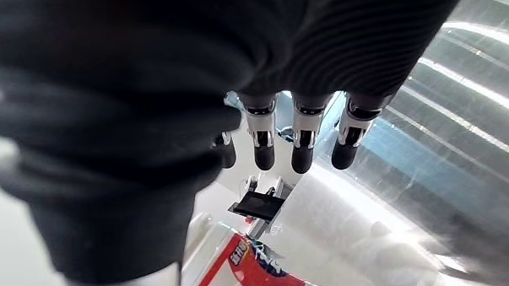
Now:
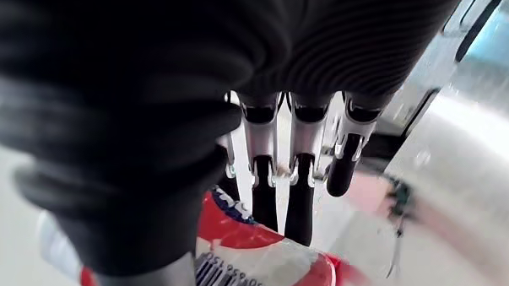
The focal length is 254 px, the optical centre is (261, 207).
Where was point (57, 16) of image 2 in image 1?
on the gripper
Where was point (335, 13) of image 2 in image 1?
on the gripper
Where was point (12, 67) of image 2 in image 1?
on the gripper
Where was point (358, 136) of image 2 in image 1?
on the gripper
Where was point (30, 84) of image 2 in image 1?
on the gripper
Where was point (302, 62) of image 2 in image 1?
on the gripper
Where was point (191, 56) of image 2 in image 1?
on the gripper
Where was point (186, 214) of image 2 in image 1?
on the gripper
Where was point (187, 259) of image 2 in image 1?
on the gripper
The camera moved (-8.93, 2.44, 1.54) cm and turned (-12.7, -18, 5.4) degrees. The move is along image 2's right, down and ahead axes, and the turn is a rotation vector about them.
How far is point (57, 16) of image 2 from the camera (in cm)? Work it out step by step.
In image 1: it moves with the camera, so can't triangulate
Depth by eye ≈ 3.7 cm
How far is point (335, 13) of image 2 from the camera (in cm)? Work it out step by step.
In image 1: it moves with the camera, so can't triangulate
Depth by eye ≈ 6.2 cm
